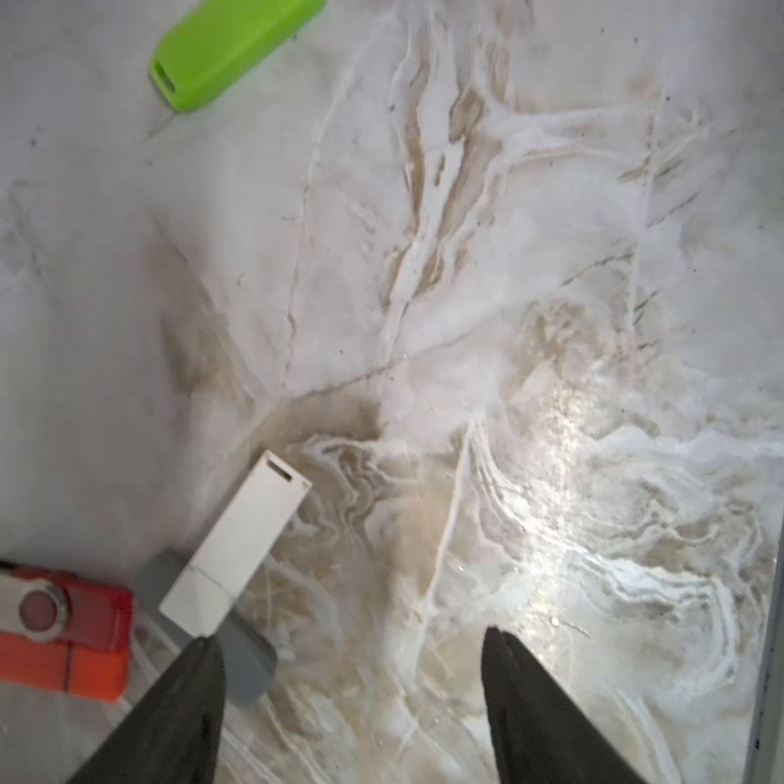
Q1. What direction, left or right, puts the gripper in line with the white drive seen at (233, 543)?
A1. Left for the white drive seen at (233, 543).

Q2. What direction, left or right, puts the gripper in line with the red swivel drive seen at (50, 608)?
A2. Left for the red swivel drive seen at (50, 608).

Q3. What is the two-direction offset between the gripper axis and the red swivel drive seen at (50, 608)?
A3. The gripper should go 9.6 centimeters to the left and 2.9 centimeters down.

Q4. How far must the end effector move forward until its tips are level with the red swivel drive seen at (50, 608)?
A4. 3.4 centimeters from the fingertips.

